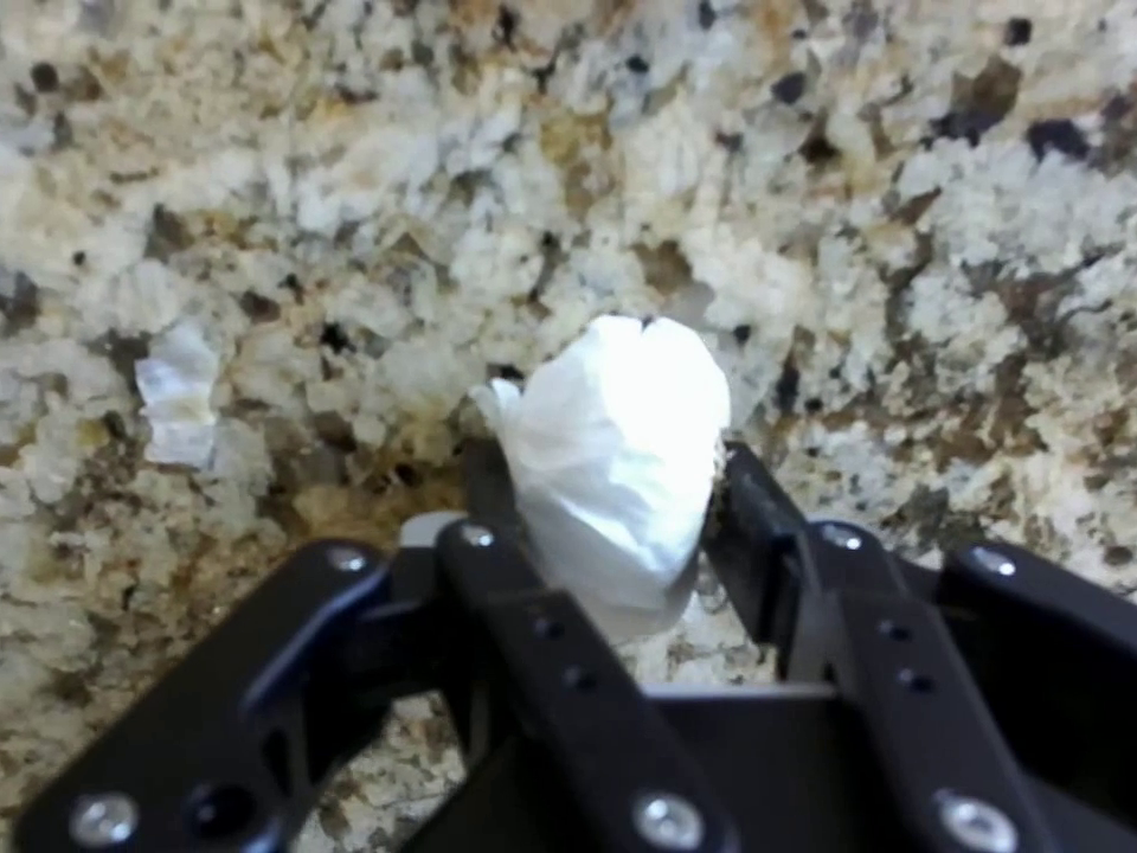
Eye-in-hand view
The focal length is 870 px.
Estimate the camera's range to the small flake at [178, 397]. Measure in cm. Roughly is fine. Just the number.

17

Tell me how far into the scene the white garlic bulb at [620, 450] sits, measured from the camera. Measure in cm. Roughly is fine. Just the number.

13

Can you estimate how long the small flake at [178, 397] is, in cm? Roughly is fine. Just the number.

3

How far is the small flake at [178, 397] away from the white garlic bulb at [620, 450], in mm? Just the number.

86

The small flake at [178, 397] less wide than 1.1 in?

Yes.

